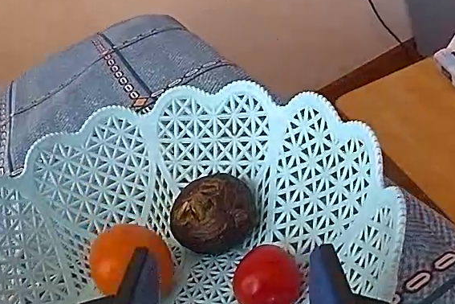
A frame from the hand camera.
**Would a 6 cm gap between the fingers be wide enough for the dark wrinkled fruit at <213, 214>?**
Yes.

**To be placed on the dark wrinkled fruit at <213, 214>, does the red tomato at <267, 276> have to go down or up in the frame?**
Up.

